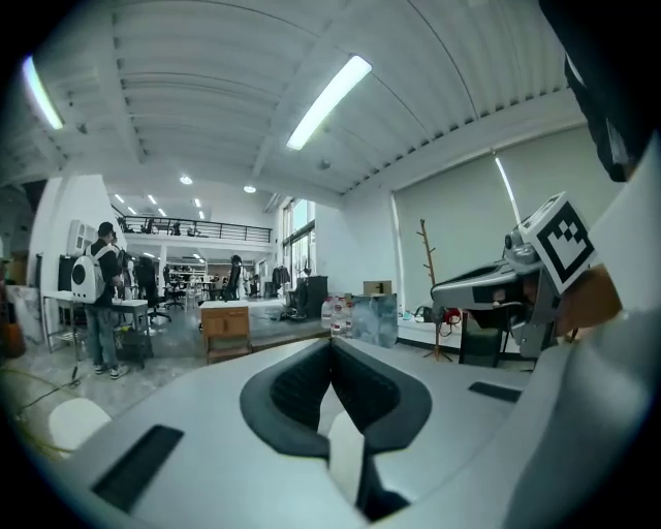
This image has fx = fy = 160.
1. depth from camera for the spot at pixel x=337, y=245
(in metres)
3.680 metres.
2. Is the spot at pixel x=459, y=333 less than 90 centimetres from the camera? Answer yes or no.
No.
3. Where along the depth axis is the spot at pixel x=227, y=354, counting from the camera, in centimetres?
167.0 centimetres.
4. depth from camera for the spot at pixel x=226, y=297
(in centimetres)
209.0 centimetres.
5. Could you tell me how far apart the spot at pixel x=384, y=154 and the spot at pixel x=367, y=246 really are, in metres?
1.626 metres.
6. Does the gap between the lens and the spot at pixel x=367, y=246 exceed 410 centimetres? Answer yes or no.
No.
